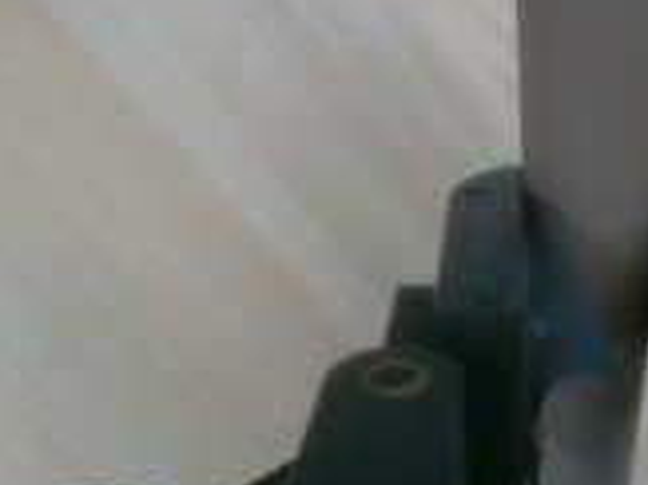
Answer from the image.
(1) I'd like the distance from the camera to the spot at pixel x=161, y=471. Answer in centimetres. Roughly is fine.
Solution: 19
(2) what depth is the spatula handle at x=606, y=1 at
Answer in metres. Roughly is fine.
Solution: 0.07
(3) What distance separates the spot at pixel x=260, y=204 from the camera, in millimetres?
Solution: 197
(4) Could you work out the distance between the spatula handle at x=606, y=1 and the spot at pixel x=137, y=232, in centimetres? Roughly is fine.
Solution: 14
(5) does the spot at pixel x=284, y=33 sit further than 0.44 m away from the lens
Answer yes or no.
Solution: No.
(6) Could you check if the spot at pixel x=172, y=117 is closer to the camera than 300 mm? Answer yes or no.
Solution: Yes.
